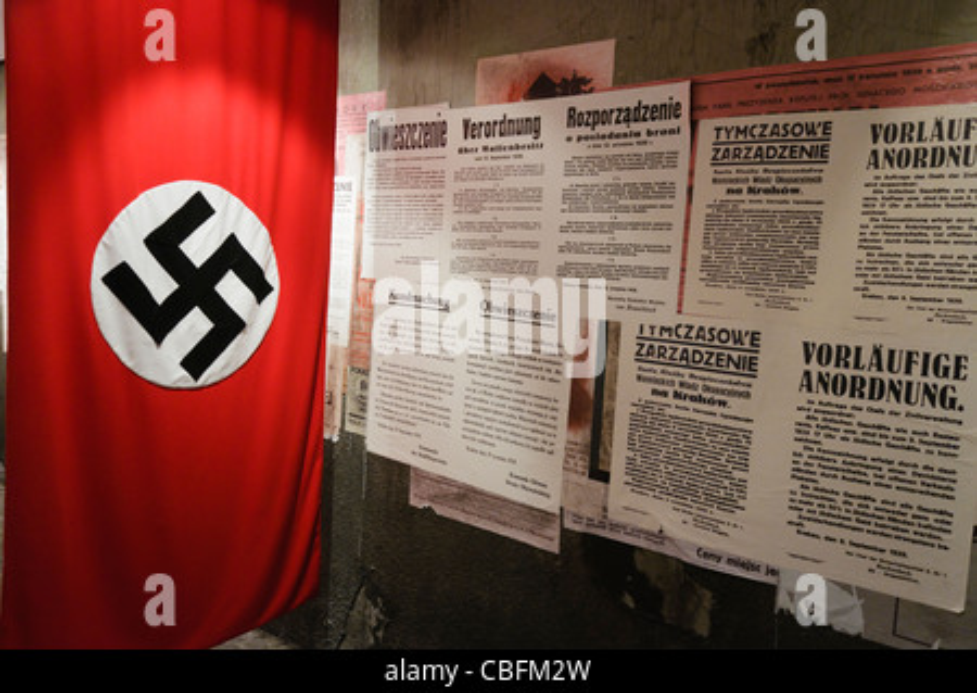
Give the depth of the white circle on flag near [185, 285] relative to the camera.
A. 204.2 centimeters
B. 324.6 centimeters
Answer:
A
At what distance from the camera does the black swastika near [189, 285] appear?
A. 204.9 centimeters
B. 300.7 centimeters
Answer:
A
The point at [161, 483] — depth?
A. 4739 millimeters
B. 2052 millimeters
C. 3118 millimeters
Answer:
B
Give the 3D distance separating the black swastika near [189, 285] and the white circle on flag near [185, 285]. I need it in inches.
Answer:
0.4 inches.
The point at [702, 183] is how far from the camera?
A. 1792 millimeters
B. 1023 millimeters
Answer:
A
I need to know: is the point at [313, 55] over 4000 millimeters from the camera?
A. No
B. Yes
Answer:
A
